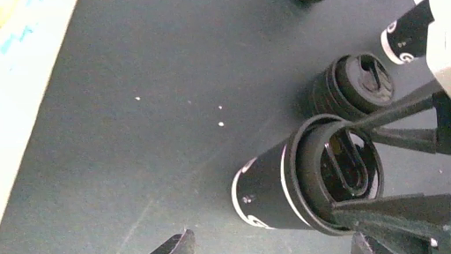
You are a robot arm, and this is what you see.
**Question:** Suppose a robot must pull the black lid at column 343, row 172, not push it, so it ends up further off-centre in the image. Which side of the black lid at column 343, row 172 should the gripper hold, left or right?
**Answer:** Right.

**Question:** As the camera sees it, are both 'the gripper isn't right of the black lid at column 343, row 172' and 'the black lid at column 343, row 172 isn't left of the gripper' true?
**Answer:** Yes.

